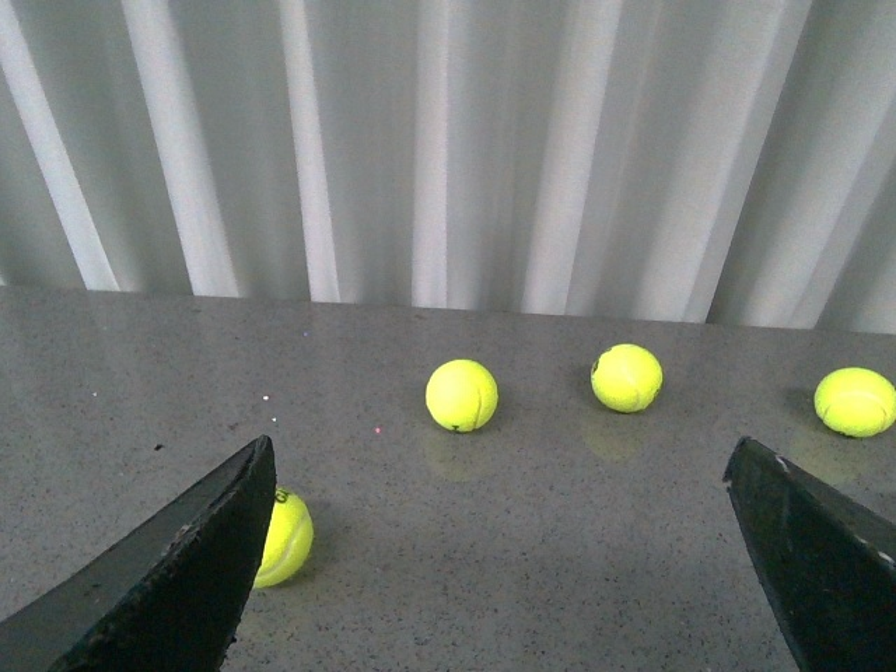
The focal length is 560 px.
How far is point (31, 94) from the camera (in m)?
0.60
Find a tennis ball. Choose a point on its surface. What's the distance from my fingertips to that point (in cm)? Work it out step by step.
Where the fingertips would meet: at (496, 462), depth ~ 10.2 cm
Tennis ball: at (854, 398), depth ~ 53.3 cm
Ahead = object depth - fingertip depth = 53.3 - 10.2 = 43.1 cm
Right of the fingertips ~ 38.4 cm
Down from the fingertips ~ 3.1 cm
Straight-line distance = sqrt(ahead**2 + right**2 + down**2) = sqrt(43.1**2 + 38.4**2 + 3.1**2) = 57.8 cm
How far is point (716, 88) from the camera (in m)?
0.60
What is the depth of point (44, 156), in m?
0.64
